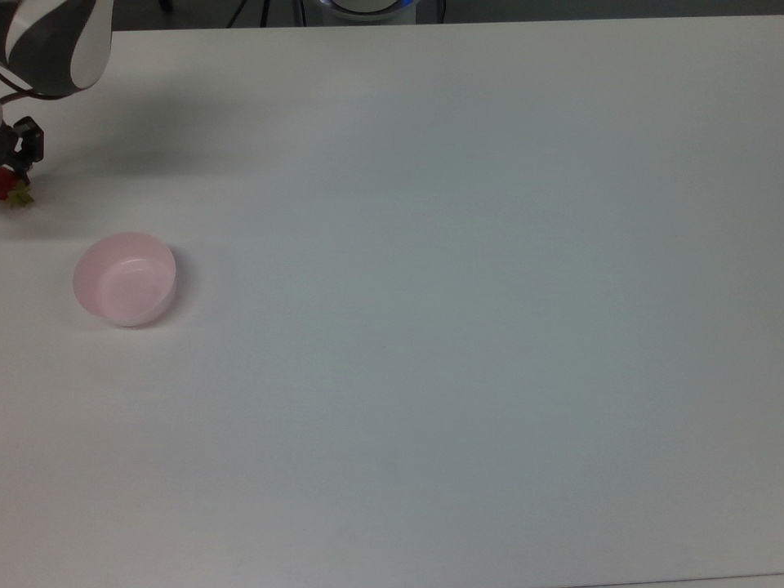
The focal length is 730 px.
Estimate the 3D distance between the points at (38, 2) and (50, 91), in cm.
8.3
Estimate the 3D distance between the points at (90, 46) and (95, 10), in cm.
3.5
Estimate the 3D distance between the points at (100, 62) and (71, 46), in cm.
3.8
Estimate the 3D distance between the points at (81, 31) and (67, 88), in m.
0.059
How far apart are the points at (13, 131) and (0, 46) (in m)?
0.202
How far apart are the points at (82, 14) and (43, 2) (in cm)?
3.5
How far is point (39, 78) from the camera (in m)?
0.692
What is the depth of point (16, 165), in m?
0.887
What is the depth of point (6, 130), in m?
0.811
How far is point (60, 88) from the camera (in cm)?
71.2
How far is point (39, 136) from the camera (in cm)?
88.0
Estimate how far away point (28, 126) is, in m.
0.872
